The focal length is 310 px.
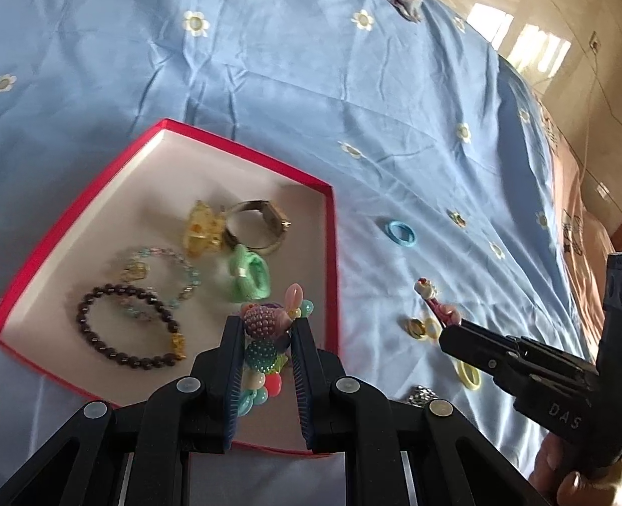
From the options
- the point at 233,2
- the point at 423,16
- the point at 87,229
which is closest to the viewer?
the point at 87,229

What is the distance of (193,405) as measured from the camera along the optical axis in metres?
0.070

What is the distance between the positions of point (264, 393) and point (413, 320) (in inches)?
8.41

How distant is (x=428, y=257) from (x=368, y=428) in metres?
0.348

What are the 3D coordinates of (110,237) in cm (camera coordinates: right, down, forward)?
(-15.2, -1.1, 20.0)

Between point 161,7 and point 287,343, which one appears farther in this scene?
point 161,7

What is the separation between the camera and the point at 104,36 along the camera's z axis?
30.1 centimetres

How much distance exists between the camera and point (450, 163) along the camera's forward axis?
60.5cm

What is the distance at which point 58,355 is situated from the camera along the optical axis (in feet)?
0.425

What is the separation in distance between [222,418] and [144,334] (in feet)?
0.431

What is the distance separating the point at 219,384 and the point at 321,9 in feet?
1.968

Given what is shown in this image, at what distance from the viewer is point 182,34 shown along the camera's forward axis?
0.347m

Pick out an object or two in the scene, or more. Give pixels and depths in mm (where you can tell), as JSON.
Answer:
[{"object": "colourful beaded bracelet", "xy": [268, 337]}, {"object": "red-rimmed tray", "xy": [333, 264], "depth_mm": 270}]

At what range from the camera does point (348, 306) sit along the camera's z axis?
0.892 ft

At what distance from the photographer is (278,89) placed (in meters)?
0.458

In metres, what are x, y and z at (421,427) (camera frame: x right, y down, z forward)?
(0.031, 0.045, 0.069)

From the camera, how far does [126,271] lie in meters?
0.188

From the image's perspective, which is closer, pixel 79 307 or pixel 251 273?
pixel 79 307
